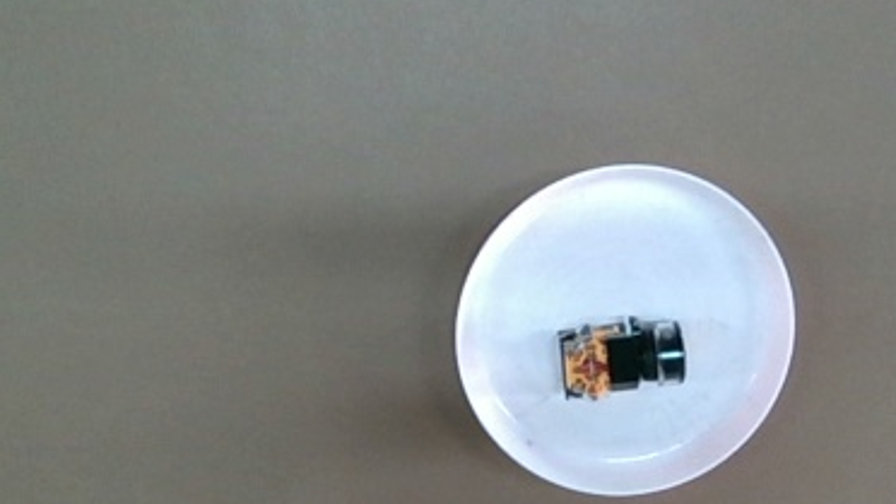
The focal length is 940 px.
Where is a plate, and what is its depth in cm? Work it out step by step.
Pixel: (651, 242)
Opposite edges: (505, 450), (745, 209)
Size in pixels = sqrt((745 - 505)^2 + (450 - 209)^2) = 340 px
Real size: about 18.6 cm
Depth = focal length * real size / size in pixels = 940 * 18.6 / 340 = 51.4 cm
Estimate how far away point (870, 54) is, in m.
0.49
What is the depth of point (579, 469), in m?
0.54
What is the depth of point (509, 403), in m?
0.53
